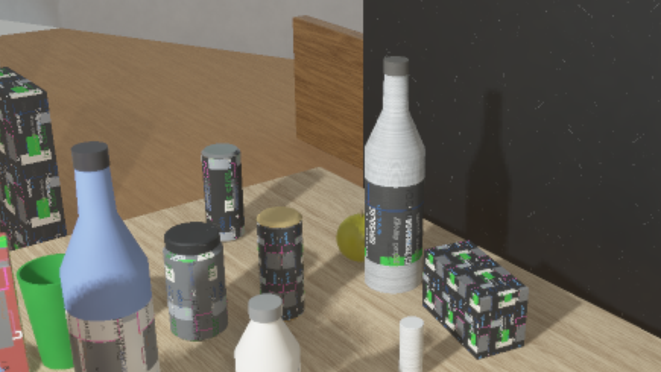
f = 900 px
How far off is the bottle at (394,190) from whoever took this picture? That's 1106 mm.
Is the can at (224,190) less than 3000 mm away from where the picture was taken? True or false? true
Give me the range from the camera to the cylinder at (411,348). Estimated at 967 mm.
